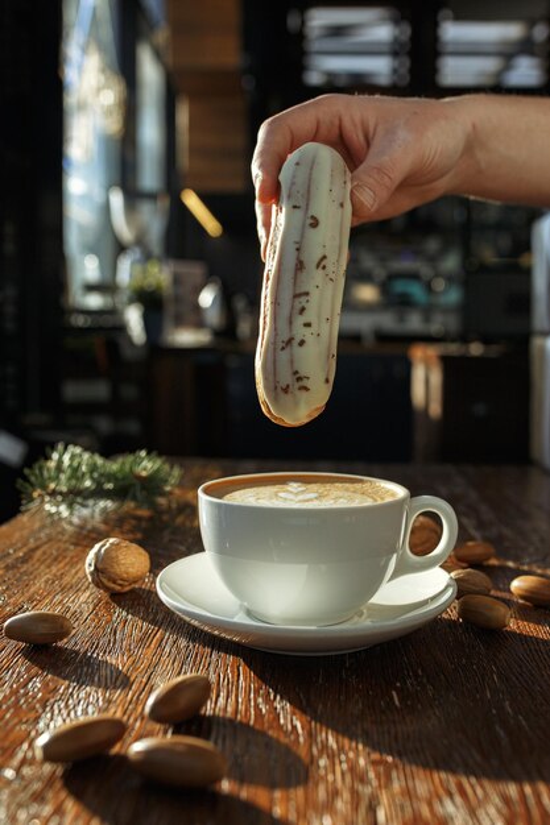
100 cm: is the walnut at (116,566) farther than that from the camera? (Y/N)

N.

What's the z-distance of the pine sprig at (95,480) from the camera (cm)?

About 96.4 cm from the camera.

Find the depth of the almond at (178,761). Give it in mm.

Maybe 511 mm.

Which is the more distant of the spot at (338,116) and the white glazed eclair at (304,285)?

I'd go with the spot at (338,116).

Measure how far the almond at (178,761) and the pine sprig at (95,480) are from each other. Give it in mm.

It comes to 470 mm.

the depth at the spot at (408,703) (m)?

0.583 m, roughly.

